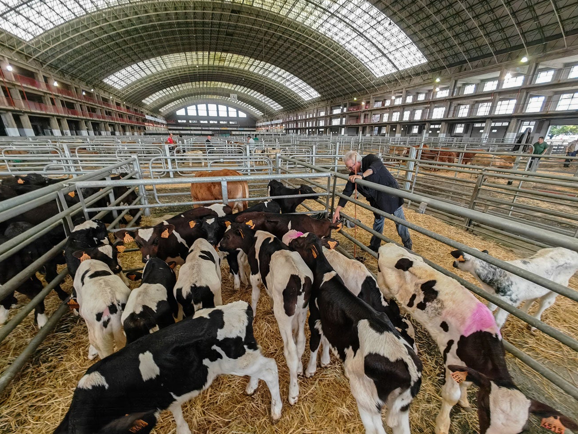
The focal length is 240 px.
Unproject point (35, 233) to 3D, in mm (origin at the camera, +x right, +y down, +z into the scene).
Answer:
(-2792, 189, 2694)

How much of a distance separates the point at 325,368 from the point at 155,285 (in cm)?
188

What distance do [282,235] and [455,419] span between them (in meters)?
2.75

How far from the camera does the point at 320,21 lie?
34109mm

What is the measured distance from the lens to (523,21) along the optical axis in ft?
75.3

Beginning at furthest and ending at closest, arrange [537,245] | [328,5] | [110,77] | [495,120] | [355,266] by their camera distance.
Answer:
[110,77], [328,5], [495,120], [537,245], [355,266]

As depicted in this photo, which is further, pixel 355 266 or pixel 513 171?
pixel 513 171

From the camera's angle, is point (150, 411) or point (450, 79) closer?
point (150, 411)

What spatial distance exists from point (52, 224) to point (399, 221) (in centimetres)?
403

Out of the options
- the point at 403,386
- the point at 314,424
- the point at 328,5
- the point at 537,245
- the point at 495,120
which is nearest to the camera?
the point at 403,386

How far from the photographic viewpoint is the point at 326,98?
54.0 metres

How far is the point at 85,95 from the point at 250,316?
54.2 m

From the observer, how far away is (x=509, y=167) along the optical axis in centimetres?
1407

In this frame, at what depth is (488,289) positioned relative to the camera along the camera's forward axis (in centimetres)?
276

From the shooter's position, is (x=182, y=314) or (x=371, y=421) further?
(x=182, y=314)

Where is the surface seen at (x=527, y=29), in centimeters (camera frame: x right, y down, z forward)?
(2262, -1774, 2338)

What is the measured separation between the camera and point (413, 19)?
2870 centimetres

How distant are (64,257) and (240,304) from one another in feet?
9.53

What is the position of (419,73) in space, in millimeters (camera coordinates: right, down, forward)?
(17928, -19668, 33860)

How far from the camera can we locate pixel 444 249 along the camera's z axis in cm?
482

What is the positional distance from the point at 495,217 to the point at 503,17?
3491 centimetres

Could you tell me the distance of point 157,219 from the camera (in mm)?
6011

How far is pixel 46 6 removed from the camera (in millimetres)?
25470
